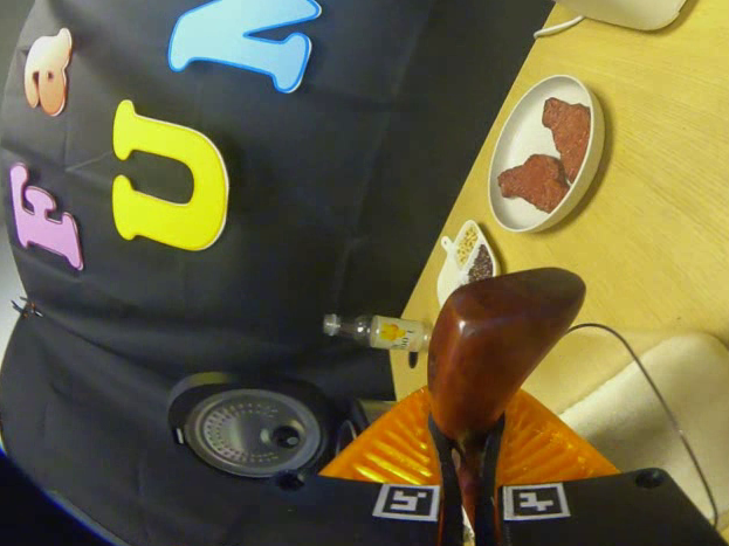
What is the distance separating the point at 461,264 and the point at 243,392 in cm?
38.6

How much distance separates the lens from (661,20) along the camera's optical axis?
17.1cm

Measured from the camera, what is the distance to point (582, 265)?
1.029ft

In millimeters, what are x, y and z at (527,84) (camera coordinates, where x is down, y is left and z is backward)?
(-336, -242, -479)

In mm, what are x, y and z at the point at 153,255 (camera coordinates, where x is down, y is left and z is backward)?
(-24, 504, -782)

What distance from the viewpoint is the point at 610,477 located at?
61 millimetres

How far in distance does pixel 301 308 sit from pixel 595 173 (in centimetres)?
72.2

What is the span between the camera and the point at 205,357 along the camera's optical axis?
95.1cm

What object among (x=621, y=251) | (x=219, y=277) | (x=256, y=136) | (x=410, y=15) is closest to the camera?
(x=621, y=251)

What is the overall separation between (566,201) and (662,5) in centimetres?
23.8

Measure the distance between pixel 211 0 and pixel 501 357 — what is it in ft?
2.48

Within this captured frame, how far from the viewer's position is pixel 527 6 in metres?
0.43

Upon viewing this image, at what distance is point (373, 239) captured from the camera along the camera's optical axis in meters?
0.77

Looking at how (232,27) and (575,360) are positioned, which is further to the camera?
(232,27)

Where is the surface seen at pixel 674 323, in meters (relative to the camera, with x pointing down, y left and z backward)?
(0.050, -0.210, -0.196)

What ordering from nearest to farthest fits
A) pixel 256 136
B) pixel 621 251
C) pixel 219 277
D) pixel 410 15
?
pixel 621 251 → pixel 410 15 → pixel 256 136 → pixel 219 277

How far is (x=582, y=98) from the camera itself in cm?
31.5

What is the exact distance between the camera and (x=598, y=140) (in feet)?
0.91

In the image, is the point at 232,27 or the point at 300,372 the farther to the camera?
the point at 300,372

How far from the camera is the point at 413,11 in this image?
467mm

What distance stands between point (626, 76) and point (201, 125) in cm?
69.3

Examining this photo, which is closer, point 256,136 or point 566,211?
point 566,211

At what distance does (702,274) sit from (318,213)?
25.71 inches
